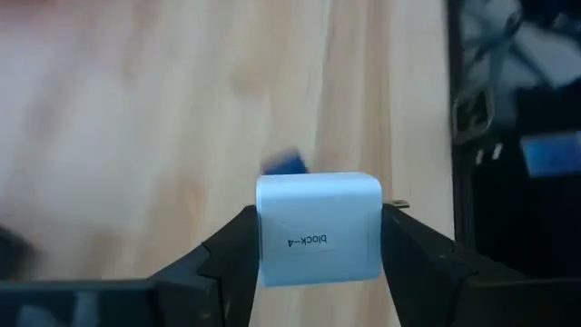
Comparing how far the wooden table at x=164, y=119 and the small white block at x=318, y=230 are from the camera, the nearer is the small white block.
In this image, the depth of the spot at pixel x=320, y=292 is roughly 23.8 centimetres.
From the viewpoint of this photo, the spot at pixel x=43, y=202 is 22.5 centimetres away.
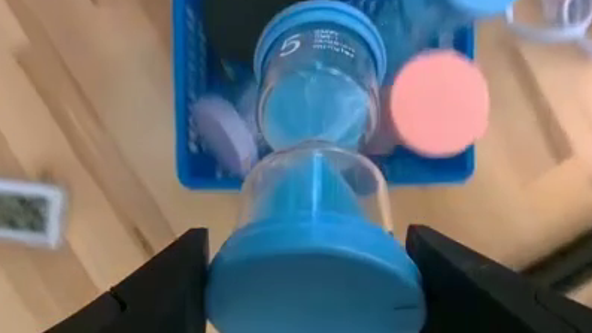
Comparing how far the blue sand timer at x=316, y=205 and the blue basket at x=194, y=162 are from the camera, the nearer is the blue sand timer.
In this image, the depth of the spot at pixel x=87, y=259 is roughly 29.6 centimetres.
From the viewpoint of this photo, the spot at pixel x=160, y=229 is 29.9 centimetres away.
